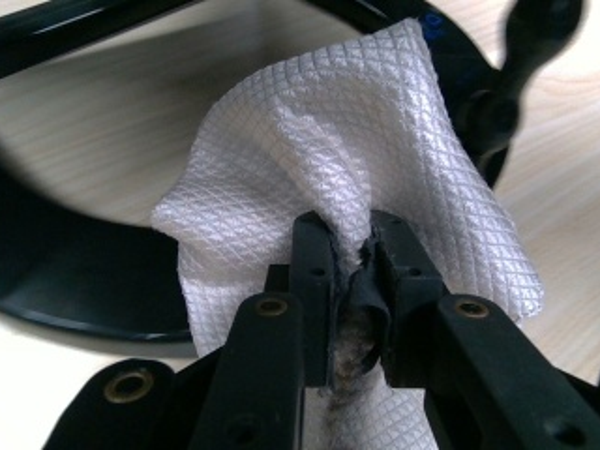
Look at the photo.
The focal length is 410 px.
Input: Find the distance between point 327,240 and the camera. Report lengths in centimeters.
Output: About 8.3 centimeters.
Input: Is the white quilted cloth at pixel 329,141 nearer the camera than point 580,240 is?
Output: yes
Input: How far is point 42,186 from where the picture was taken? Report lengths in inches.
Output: Estimated at 6.3 inches.
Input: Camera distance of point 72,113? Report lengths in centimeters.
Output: Roughly 18.5 centimeters from the viewpoint.
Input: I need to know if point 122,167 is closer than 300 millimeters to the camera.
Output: yes
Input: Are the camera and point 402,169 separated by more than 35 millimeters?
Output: yes
